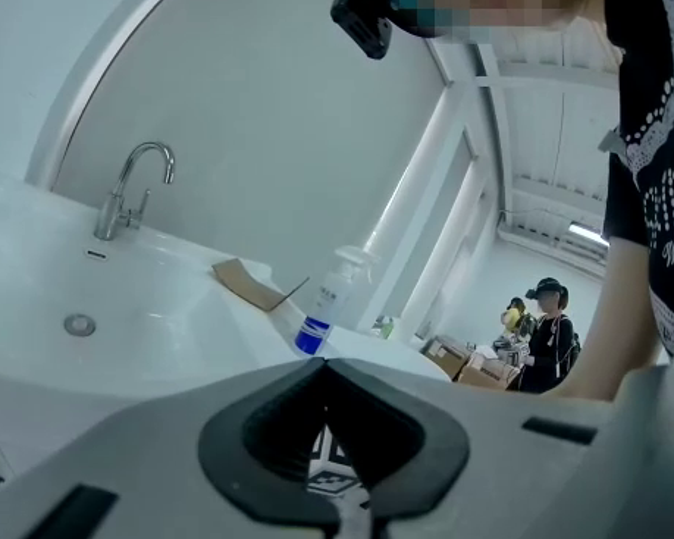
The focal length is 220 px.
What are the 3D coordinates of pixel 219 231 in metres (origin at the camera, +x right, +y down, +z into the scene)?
(-0.477, -0.150, 0.815)

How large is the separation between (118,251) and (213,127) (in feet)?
1.743

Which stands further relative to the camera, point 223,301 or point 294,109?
point 294,109

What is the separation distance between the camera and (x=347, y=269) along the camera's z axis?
16.90 inches

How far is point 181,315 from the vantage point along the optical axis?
417mm

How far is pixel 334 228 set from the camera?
126.3 cm

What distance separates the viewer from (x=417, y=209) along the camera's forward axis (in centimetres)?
144.9

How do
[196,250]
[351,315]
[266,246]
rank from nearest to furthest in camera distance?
[196,250] < [266,246] < [351,315]

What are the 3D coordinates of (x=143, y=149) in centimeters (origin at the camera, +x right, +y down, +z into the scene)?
(-41.9, -25.3, 33.2)

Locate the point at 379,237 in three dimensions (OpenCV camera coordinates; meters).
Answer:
(0.304, -0.228, 1.543)

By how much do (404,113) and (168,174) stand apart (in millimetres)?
1481

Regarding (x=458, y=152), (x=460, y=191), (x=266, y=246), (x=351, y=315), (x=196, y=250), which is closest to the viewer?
(x=196, y=250)

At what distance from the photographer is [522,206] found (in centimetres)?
307.8

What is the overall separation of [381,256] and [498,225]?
3.554 meters

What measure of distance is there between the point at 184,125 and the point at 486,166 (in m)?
3.067

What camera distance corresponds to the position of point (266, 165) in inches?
32.39

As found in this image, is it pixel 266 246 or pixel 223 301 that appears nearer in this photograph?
pixel 223 301

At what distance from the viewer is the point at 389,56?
950mm

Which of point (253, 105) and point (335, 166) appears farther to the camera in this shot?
point (335, 166)

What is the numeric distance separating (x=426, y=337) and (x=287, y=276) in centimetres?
265.3

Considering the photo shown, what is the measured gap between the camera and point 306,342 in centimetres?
43.2

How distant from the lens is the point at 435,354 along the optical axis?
8.904ft

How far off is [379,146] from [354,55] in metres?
0.543
